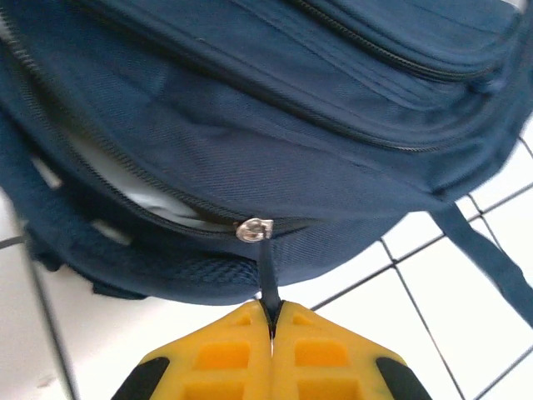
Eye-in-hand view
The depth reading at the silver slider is 0.112m.
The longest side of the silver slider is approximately 0.012m.
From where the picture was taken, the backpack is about 0.108m away.
